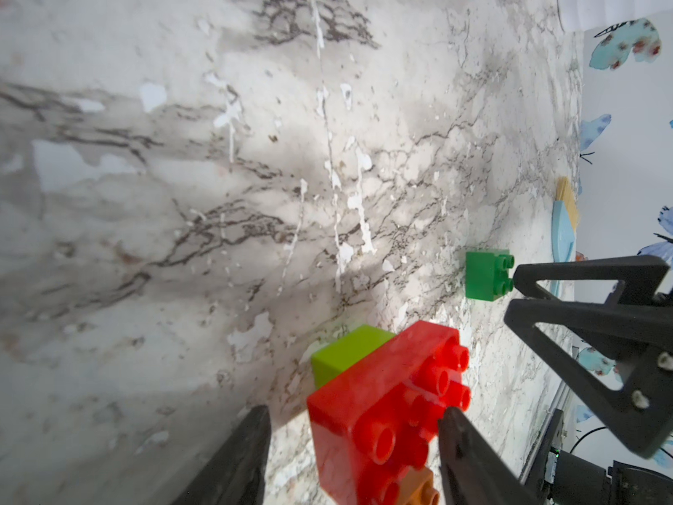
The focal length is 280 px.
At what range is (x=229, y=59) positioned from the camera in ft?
0.285

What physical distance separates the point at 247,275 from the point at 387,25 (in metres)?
0.126

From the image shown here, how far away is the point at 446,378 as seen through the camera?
9.4 cm

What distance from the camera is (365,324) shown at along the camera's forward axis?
131mm

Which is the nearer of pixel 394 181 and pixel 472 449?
pixel 472 449

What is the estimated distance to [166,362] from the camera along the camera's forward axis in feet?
0.259

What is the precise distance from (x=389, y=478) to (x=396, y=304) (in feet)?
0.259

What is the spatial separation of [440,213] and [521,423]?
300 mm

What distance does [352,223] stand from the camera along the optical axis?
0.404ft

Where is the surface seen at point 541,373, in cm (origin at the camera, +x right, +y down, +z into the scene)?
(29.0, 15.9, 38.0)

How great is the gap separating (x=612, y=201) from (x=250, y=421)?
705 mm

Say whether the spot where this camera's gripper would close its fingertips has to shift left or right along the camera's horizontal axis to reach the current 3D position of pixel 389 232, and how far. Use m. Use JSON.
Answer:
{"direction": "right", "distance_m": 0.021}

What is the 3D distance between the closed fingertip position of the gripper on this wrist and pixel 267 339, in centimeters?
3.8

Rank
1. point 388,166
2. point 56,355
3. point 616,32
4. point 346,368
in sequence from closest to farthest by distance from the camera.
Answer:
point 56,355 → point 346,368 → point 388,166 → point 616,32

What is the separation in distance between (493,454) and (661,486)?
1.447ft

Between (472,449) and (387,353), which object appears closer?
(472,449)

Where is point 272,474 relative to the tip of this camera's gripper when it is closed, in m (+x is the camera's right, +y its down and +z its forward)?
(-0.028, 0.023, 0.008)

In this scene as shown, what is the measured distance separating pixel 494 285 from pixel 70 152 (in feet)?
0.678

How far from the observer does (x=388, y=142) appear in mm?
137

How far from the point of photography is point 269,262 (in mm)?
98

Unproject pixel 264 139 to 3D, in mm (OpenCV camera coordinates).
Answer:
(-23, -35, 95)

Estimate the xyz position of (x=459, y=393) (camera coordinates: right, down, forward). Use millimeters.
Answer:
(45, 48, 100)

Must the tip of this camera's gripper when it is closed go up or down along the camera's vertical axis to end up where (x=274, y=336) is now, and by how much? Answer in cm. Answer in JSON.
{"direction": "up", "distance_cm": 2.4}

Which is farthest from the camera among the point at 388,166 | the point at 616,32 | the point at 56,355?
the point at 616,32

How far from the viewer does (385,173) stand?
13.6cm

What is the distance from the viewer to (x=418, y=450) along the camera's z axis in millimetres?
83

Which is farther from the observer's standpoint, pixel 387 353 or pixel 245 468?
pixel 387 353
